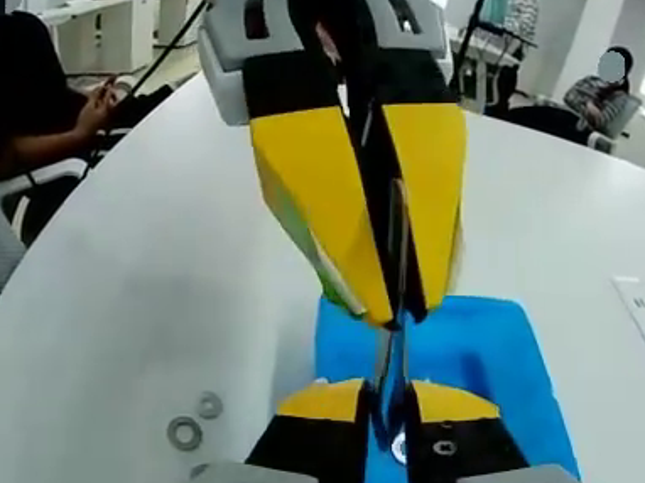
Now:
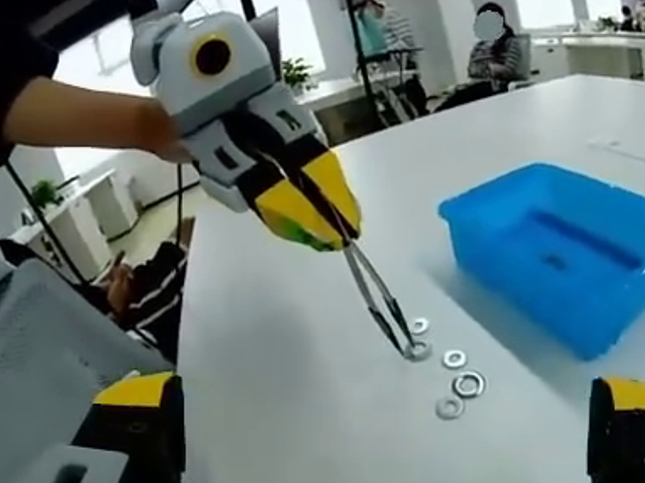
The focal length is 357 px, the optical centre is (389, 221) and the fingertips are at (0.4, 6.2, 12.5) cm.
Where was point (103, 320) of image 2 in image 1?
out of view
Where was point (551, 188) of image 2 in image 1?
[506, 345]
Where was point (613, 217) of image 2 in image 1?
[536, 439]
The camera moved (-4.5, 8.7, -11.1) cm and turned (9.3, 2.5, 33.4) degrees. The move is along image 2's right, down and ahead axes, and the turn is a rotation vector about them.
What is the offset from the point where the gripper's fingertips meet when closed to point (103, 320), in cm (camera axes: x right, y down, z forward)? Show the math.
Match in image 1: out of view, so can't triangulate
Estimated depth ≈ 21.2 cm
Right of the camera ≈ -23.1 cm
Down from the camera ≈ 8.0 cm
Offset = (right, down, depth) − fingertips = (-23.1, 8.0, 21.2) − (0.4, 6.2, 12.5) = (-23.5, 1.8, 8.7) cm
Would closing now pinch that exact spot? no
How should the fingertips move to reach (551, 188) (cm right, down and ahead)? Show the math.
Match in image 1: (506, 345)
Lens distortion: large, but it has little effect on this depth
Without the rotation = (506, 345) rotated by (-9.3, -2.5, -33.4) degrees = (563, 322)
Shift in y = 322 − 188 = 134 px
Pixels from centre = 322 − 221 = 101 px
Depth = (focal length × move down − pixels from centre × move ahead) ÷ shift = (357 × 8.7 − 101 × (-11.1)) ÷ 134 = (3105.9 − (-1121.1)) ÷ 134 = 4227 ÷ 134 = 31.5 cm
Right of the camera ≈ 15.4 cm
Down from the camera ≈ -3.2 cm
Offset = (right, down, depth) − fingertips = (15.4, -3.2, 31.5) − (0.4, 6.2, 12.5) = (15.0, -9.4, 19.0) cm
Would closing now pinch that exact spot? no
